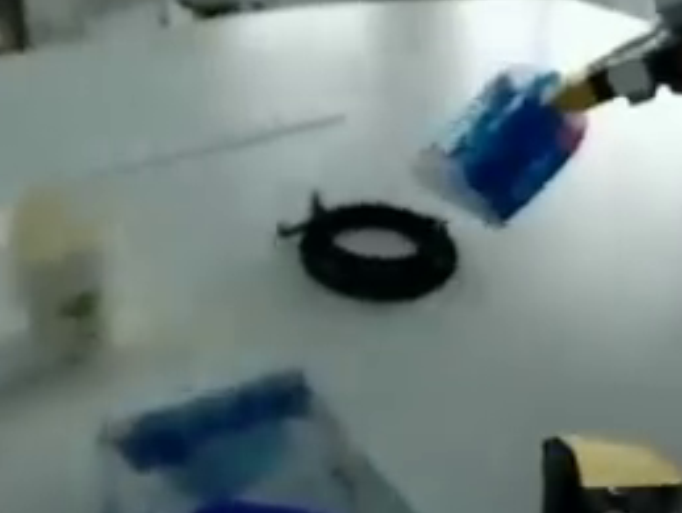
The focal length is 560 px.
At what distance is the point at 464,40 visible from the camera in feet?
3.233

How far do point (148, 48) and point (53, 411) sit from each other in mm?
754

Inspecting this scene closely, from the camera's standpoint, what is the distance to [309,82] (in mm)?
709

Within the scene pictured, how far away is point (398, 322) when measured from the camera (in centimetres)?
33.5

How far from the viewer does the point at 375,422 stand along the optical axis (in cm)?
27.1

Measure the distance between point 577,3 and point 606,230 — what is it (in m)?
1.671

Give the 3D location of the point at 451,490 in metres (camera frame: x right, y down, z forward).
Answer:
(0.055, 0.107, 0.239)

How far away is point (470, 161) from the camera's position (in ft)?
1.346

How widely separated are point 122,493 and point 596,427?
23.7 centimetres

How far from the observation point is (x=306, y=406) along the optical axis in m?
0.247

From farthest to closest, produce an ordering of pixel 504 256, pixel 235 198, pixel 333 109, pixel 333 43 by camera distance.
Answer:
pixel 333 43 > pixel 333 109 > pixel 235 198 > pixel 504 256

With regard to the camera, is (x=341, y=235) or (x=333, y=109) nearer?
(x=341, y=235)

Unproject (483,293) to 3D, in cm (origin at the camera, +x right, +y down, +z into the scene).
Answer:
(9.5, 2.5, 36.4)

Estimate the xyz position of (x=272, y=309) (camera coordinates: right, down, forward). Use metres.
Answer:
(-0.041, 0.032, 0.337)

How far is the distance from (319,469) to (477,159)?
26.6cm

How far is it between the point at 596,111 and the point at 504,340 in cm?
51.5

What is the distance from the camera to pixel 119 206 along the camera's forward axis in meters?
0.423

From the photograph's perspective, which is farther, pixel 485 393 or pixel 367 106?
pixel 367 106

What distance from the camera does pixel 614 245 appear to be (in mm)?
421

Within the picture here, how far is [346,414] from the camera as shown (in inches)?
10.78

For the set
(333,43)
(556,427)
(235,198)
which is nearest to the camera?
(556,427)

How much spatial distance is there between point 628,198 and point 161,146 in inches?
18.23
